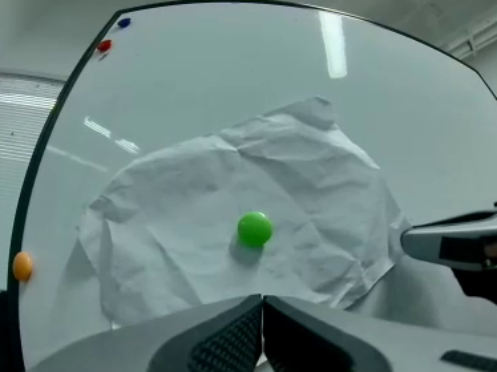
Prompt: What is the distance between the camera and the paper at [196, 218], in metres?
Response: 0.172m

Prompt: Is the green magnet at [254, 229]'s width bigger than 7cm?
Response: no

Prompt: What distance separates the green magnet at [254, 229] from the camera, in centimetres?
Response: 16.6cm

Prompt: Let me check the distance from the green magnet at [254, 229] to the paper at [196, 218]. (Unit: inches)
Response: 2.1in

